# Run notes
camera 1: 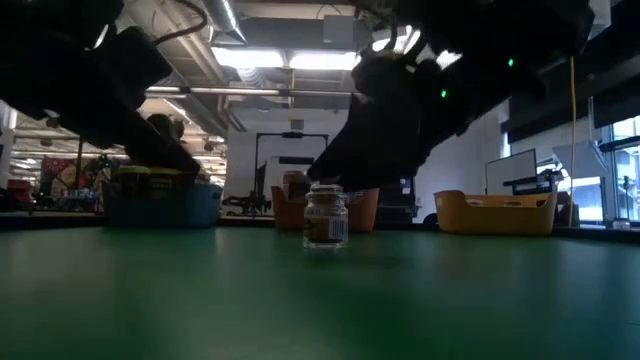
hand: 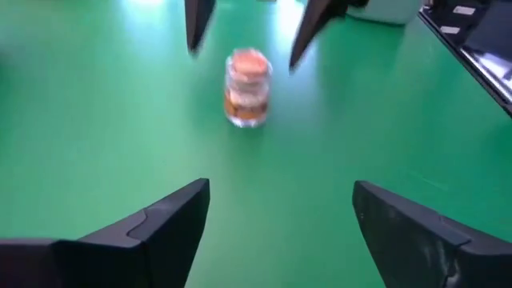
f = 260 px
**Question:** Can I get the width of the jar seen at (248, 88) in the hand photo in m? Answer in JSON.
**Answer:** {"result_m": 0.036}

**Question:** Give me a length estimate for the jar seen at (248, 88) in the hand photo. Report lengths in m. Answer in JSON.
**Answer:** {"result_m": 0.066}

